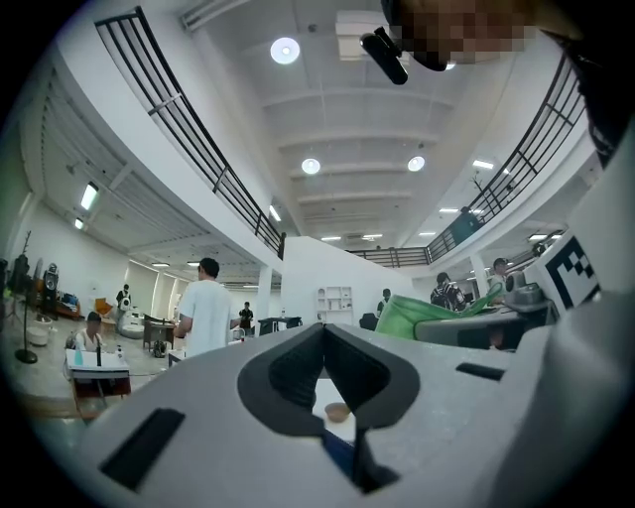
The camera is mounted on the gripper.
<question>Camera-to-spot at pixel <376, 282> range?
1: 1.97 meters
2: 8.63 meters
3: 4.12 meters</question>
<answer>3</answer>
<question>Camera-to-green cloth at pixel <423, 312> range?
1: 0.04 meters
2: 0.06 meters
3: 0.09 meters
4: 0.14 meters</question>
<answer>4</answer>
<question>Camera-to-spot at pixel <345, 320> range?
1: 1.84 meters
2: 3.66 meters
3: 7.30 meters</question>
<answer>2</answer>
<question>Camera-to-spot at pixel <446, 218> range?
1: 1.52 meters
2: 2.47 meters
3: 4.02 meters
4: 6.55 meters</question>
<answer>4</answer>
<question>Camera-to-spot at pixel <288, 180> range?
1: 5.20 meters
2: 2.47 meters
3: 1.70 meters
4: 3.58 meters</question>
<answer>1</answer>
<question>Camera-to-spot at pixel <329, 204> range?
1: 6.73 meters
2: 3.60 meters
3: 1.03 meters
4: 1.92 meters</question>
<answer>1</answer>
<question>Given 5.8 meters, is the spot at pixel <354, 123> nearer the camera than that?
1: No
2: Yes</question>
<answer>2</answer>
